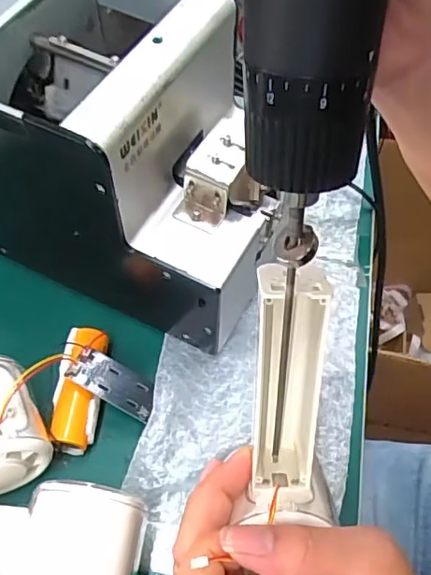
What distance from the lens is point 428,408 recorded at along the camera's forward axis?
763mm

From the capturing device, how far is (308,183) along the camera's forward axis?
0.507ft

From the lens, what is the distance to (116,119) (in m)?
0.247

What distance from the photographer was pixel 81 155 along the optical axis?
24.7 centimetres

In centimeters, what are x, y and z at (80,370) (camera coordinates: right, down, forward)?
(-7.5, 4.8, 30.8)

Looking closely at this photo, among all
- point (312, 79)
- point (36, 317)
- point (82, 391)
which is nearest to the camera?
point (312, 79)

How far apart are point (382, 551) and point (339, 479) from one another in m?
0.096

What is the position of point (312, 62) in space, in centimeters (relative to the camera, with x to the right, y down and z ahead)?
(2.3, -5.3, 13.5)

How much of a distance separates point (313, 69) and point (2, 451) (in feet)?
0.723

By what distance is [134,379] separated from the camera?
12.45 inches

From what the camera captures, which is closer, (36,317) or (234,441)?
(234,441)

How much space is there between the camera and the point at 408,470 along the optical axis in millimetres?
464

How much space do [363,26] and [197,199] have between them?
0.571ft

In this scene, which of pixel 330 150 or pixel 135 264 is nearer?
pixel 330 150

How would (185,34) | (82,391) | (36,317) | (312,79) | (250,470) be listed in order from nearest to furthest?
(312,79) < (250,470) < (185,34) < (82,391) < (36,317)

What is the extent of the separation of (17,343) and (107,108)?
0.565 feet

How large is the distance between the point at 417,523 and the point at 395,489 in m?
0.033

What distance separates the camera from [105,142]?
24.1cm

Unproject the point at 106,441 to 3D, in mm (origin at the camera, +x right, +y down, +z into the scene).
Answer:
(-64, 91, 314)

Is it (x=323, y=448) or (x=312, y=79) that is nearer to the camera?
(x=312, y=79)

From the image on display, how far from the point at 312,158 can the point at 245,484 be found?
151mm

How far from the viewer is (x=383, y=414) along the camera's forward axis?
81.6 cm

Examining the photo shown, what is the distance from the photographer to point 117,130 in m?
0.245
